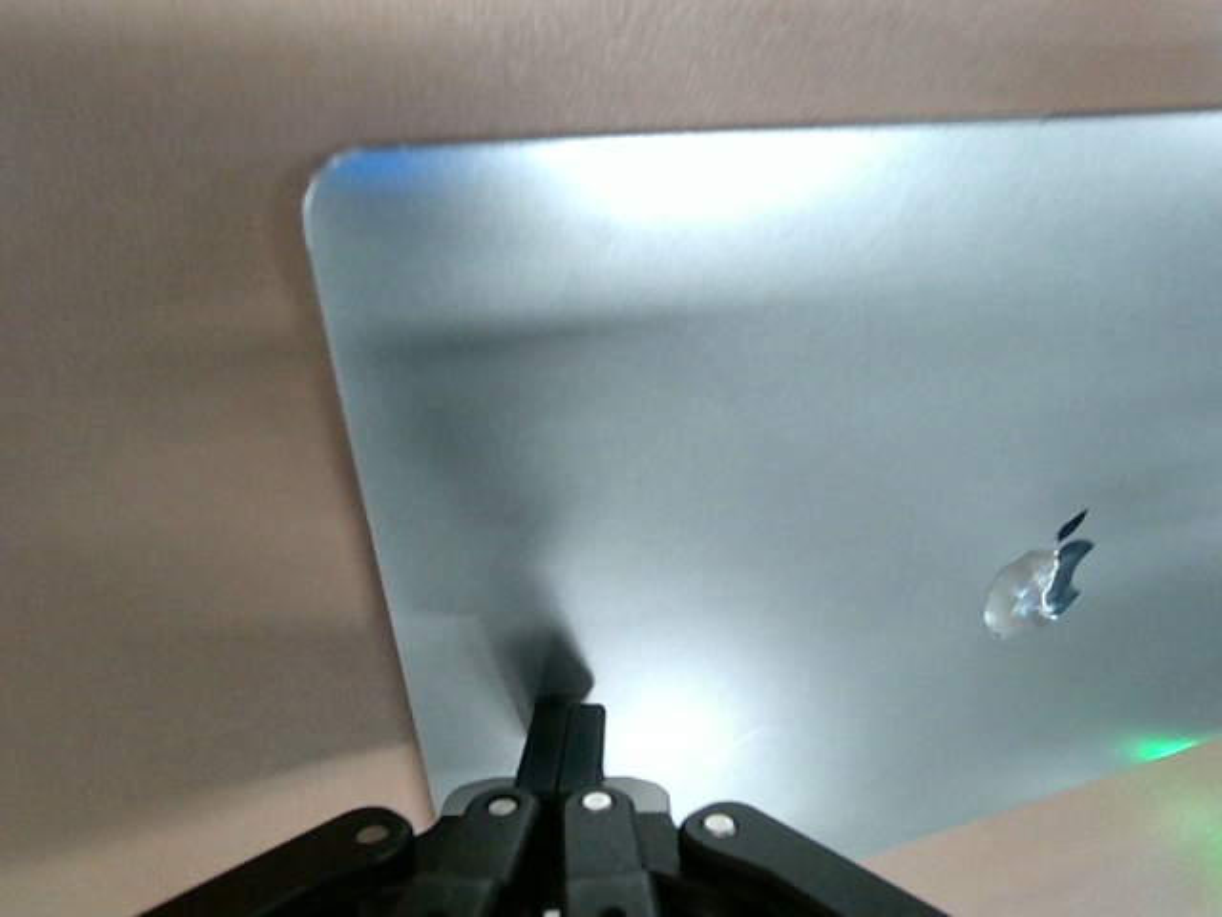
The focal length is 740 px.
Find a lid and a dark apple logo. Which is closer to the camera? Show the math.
Lid: pixel (764, 421), depth ≈ 14.5 cm
Dark apple logo: pixel (1041, 583), depth ≈ 19.8 cm
Depths: 14.5 < 19.8
Answer: lid
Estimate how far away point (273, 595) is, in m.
0.133
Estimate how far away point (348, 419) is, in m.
0.119
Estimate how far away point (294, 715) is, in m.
0.147
